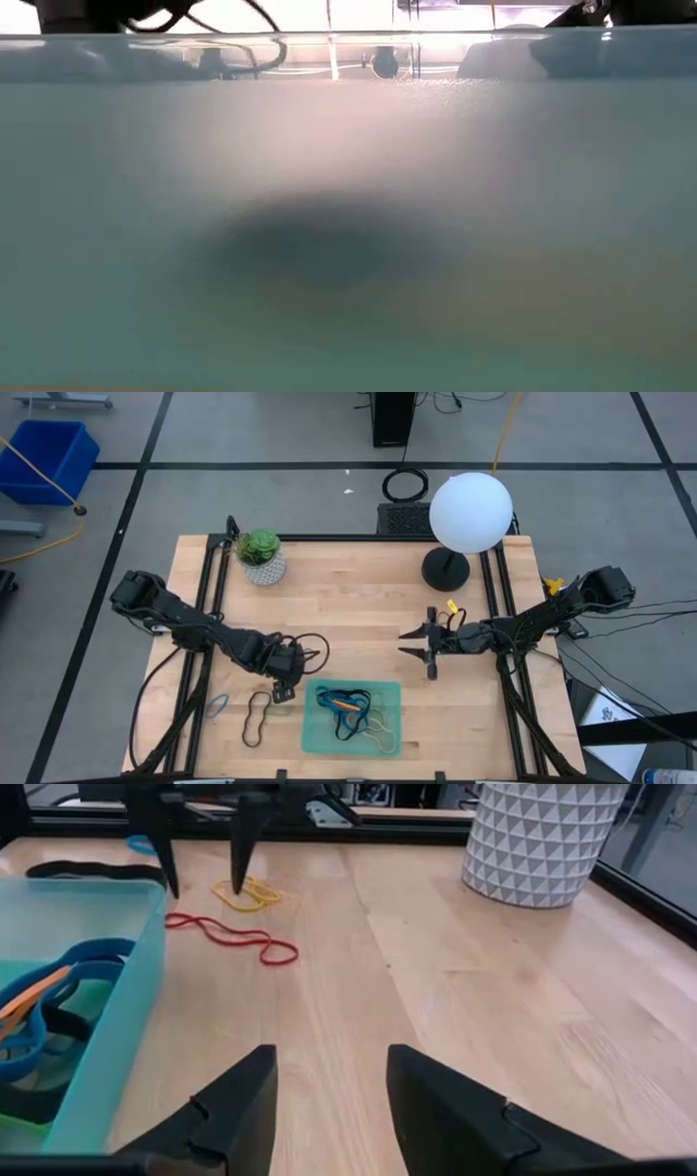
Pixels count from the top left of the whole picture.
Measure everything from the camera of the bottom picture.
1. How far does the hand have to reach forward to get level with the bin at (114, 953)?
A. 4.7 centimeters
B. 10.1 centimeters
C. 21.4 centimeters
C
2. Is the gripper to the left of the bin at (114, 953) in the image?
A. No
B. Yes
A
